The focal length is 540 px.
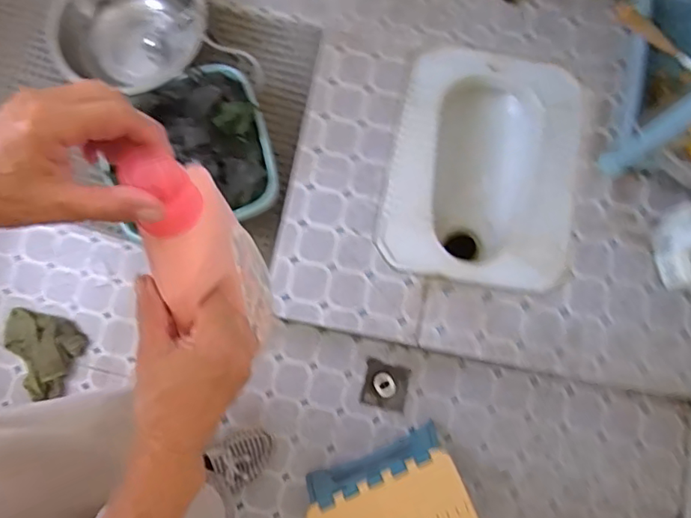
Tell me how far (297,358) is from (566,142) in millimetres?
728

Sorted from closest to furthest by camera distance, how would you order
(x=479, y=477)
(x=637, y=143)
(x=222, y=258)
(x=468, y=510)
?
(x=222, y=258) < (x=468, y=510) < (x=637, y=143) < (x=479, y=477)

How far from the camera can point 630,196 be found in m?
1.140

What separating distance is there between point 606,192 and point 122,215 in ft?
3.448

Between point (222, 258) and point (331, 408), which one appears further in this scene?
point (331, 408)

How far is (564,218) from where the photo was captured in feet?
3.650

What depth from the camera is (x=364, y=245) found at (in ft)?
3.513

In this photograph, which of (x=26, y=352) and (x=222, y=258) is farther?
(x=26, y=352)

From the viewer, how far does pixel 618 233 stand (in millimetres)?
1093

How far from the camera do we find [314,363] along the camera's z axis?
1.138m

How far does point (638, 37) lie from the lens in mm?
1121

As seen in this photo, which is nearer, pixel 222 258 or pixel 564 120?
pixel 222 258

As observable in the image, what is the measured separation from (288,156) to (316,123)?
152mm

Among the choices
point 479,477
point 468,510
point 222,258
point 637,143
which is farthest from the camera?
point 479,477

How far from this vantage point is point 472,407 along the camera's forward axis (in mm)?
1151

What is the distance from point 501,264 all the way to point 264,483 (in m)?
0.642

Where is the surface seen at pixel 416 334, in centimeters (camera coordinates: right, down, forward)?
(13.5, 14.5, 103.6)

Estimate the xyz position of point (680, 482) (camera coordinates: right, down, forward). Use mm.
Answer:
(682, 455, 1107)

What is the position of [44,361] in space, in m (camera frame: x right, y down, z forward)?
(-0.625, 0.214, 1.132)

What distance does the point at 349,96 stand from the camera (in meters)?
1.128

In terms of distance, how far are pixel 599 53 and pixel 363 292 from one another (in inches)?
28.10

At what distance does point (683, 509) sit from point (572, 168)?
2.382 ft

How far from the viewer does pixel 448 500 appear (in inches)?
34.75
